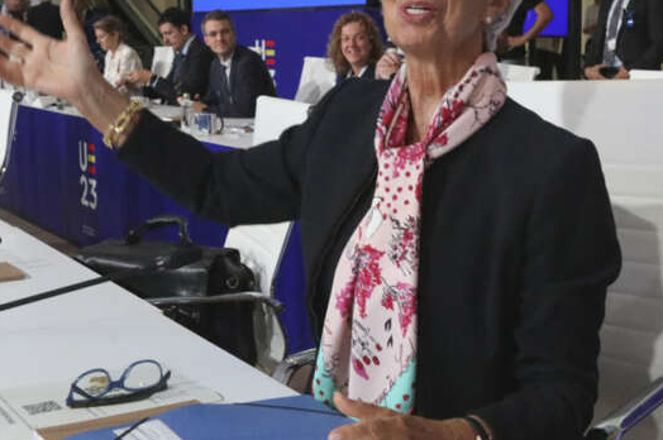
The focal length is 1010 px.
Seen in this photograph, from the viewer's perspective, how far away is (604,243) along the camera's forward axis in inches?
53.5

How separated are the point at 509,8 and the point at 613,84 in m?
0.38

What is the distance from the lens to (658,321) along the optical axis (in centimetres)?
168

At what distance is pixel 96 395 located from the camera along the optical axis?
1.32 m

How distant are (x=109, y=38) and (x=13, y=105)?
4.16 meters

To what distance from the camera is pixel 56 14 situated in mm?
9515

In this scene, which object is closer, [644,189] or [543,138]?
[543,138]

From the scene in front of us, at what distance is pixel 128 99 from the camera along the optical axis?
1.65 meters

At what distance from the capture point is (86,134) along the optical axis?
5.41m

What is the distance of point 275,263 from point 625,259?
1.01 metres

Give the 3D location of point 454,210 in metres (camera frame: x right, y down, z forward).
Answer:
(0.17, -0.01, 1.41)

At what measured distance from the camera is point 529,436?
48.5 inches

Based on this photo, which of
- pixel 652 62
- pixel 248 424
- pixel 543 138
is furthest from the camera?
pixel 652 62

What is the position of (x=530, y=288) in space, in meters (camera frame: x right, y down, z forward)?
(0.27, 0.09, 1.35)

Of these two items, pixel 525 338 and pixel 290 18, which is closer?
pixel 525 338

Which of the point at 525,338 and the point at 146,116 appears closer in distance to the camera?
the point at 525,338

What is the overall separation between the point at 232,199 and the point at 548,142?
602mm

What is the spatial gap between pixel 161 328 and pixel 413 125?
52 centimetres

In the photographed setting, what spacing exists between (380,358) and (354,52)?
3.78 metres

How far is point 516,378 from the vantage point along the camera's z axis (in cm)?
136

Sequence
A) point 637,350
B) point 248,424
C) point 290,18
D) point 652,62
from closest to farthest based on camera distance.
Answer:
point 248,424 → point 637,350 → point 652,62 → point 290,18

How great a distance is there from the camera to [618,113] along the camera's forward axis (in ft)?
5.91

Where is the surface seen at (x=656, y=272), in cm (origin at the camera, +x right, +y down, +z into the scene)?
(55, 9, 170)
